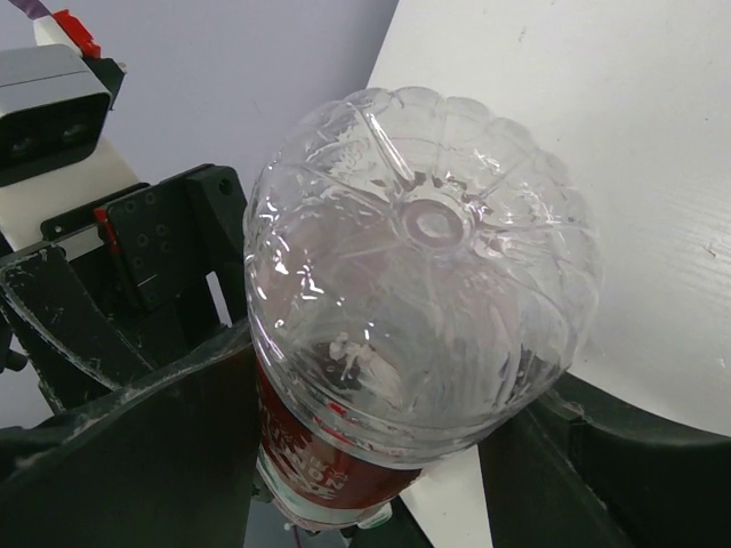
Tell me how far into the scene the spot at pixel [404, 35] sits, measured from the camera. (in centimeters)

61.5 centimeters

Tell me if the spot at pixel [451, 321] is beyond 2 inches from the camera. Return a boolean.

True

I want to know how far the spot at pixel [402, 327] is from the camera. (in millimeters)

84 millimeters

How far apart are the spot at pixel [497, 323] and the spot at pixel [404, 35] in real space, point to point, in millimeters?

611 millimeters

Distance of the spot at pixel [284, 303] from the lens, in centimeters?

8.8 centimeters

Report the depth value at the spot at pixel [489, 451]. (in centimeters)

12.2 centimeters

